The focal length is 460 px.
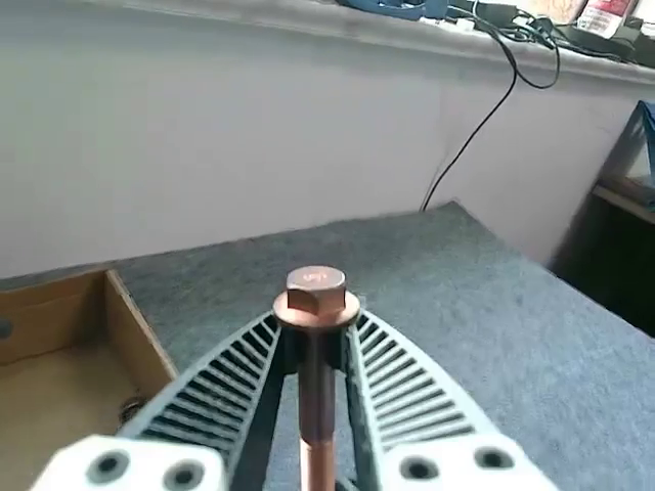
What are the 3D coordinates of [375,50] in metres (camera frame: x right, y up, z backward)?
(0.050, 0.208, -0.497)

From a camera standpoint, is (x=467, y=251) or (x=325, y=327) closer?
(x=325, y=327)

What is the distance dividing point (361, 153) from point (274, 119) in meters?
0.14

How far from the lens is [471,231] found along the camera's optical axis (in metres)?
0.69

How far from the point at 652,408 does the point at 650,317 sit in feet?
2.71

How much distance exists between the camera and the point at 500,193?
2.721 ft

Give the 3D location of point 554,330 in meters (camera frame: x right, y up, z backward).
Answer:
(0.253, -0.096, -0.518)

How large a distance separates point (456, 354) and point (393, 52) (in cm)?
32.9

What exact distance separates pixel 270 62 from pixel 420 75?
0.675 ft

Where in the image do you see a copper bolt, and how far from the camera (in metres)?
(315, 298), 0.115 metres

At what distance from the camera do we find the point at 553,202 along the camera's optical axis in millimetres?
981

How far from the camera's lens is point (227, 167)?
1.542 feet

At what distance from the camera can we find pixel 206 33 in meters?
0.39

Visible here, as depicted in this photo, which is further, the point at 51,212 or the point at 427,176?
the point at 427,176

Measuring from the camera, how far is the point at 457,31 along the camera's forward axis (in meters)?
0.53

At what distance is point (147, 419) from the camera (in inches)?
3.29

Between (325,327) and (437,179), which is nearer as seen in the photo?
(325,327)

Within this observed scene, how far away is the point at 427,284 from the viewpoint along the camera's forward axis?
542 mm
